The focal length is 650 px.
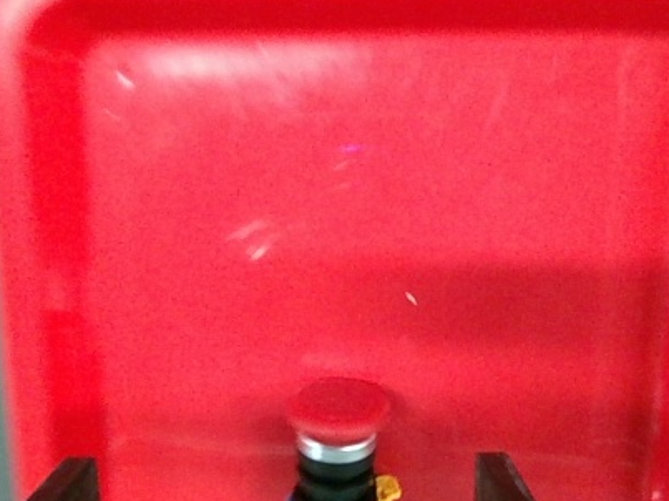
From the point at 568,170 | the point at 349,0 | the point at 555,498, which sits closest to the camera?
the point at 349,0

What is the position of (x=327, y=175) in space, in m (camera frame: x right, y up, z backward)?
(-0.003, 0.028, -0.237)

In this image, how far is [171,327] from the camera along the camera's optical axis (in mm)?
252

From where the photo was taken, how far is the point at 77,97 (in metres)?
0.23

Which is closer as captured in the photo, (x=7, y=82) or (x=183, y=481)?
(x=7, y=82)

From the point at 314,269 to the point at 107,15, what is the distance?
11.5 centimetres

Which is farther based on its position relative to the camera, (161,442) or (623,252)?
(161,442)

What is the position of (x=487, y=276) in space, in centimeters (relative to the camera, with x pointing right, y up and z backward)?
(5.7, -1.0, -24.1)

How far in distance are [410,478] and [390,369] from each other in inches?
1.88

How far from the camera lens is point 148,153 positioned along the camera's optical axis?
23.9 centimetres

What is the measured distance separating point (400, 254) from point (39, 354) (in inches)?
5.46

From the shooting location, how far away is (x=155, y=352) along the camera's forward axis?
254mm

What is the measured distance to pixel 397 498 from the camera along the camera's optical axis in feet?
0.84

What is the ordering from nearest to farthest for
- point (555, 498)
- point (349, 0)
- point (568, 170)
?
point (349, 0), point (568, 170), point (555, 498)

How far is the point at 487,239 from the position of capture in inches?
9.40

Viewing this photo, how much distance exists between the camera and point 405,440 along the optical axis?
25.7 cm

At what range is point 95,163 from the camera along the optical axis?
241 millimetres

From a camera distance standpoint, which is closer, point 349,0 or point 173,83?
point 349,0

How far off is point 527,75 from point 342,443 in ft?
0.48

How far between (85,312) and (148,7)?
0.12 metres

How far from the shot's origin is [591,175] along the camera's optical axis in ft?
0.76

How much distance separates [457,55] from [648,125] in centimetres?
7.2

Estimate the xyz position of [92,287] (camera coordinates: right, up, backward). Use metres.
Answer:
(-0.094, -0.015, -0.249)
